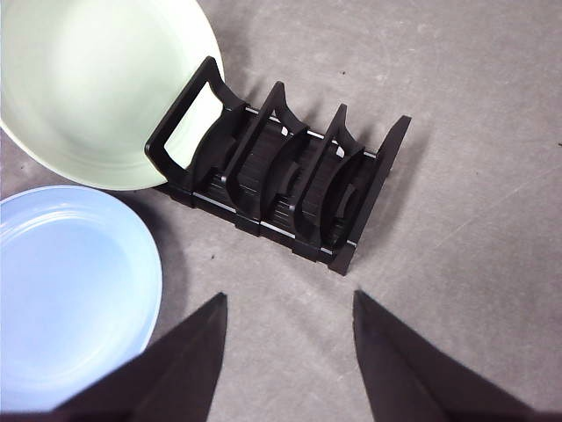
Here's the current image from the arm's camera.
How should I move — left/right, up/down — so the gripper aims at the green plate @ x=87, y=79?
166 mm to the left / 53 mm up

Does the TCP fall short of the green plate @ x=87, y=79 after 600 mm along its heading?
No

